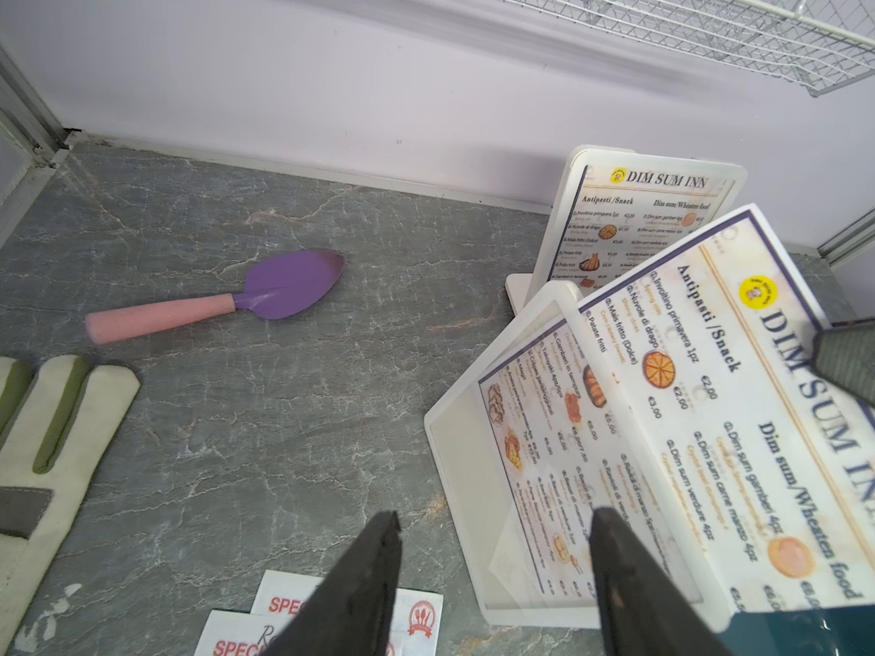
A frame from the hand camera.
Turning the image 90 degrees counterclockwise, in which half would the purple trowel land, top or bottom? bottom
From the point of view of a person staring straight into this camera, is the purple trowel toward their left or right? right
Suppose the photo fades out column by column, beginning on the left. Is the menu holder at pixel (645, 399) gone before the middle of the picture? no
